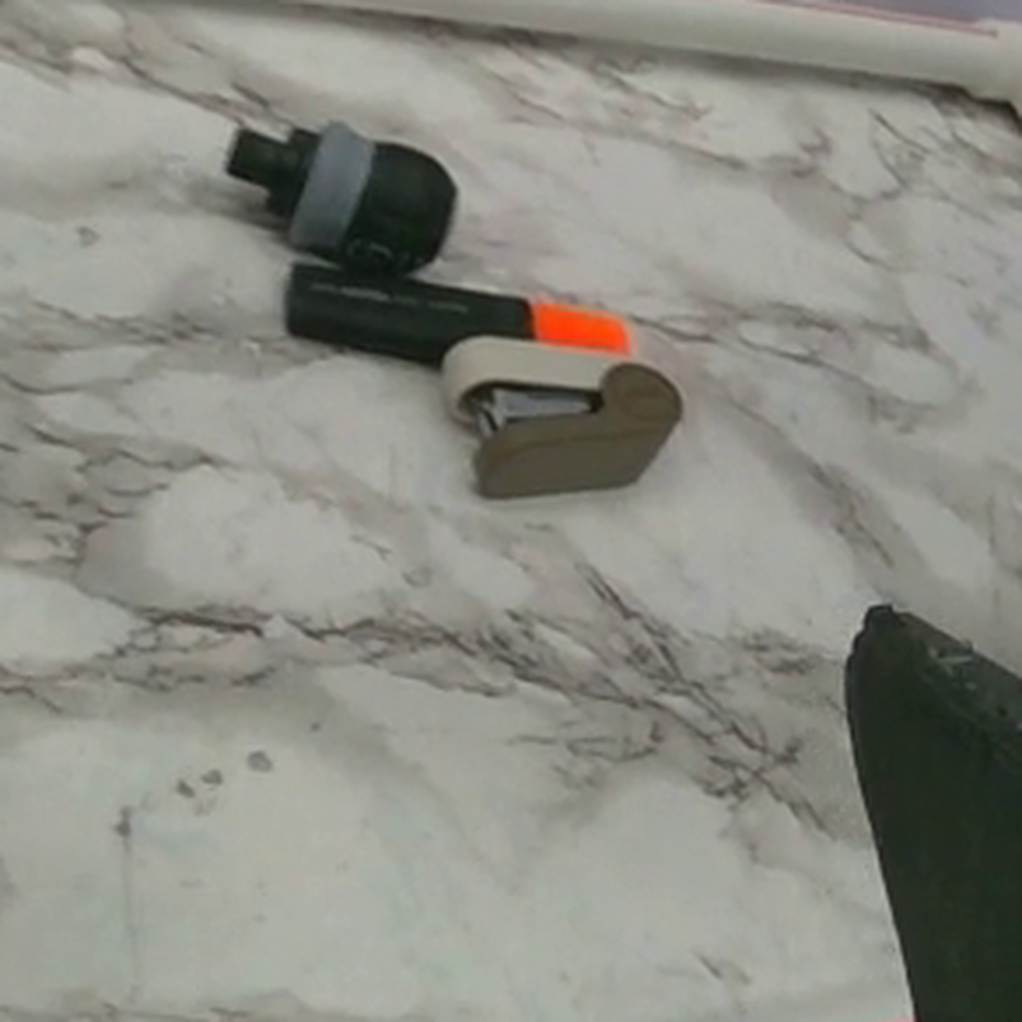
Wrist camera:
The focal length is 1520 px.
What's the straight distance from the black nozzle seen at 358,197 over to the marker seen at 369,313 in centimeters? Tell me briefly.
Approximately 3 cm.
Does the black nozzle seen at 358,197 stretch wider than 7 cm? (Y/N)
N.
From where this photo was taken, how far away is the marker seen at 369,313 in centimeters? Tell me briefly.
About 44 cm from the camera.
From the image, estimate how long the black nozzle seen at 358,197 really is. Use centimeters. Tell me briefly.
It measures roughly 7 cm.
